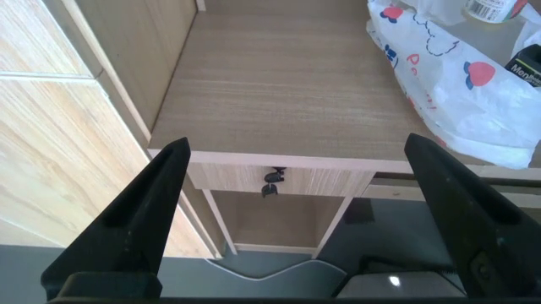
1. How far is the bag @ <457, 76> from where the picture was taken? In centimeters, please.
30.3 cm
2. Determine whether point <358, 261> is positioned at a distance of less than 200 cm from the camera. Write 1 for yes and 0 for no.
1
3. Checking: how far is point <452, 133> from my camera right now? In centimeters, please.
32.1 cm
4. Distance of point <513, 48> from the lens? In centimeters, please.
39.6 cm
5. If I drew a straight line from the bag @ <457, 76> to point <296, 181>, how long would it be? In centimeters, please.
25.1 cm
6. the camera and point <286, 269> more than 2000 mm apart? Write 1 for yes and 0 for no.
0
